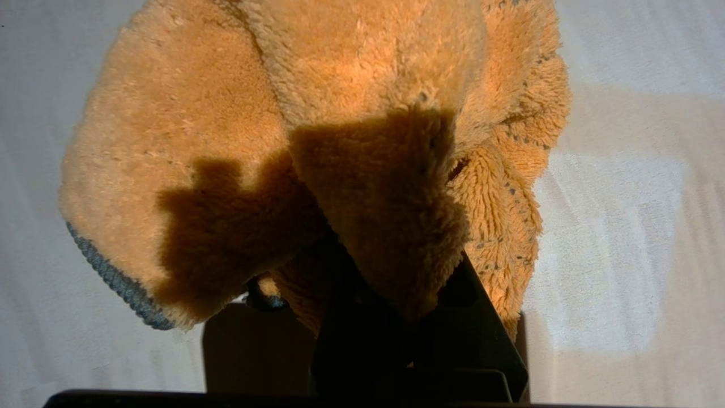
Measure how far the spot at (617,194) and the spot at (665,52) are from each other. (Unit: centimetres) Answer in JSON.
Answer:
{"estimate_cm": 7}
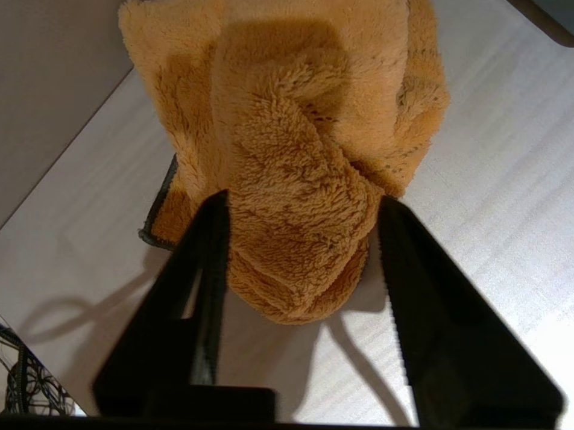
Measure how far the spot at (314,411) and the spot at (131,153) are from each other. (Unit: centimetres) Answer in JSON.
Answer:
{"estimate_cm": 17}
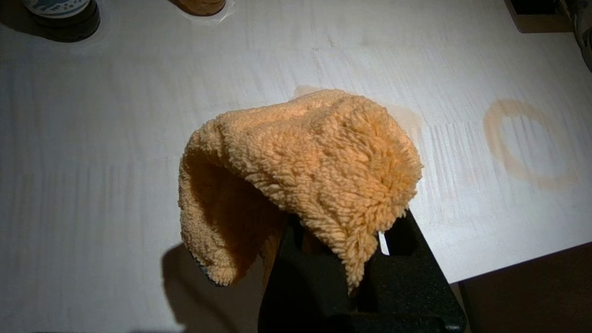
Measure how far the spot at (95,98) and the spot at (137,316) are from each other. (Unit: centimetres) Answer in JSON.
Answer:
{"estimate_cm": 23}
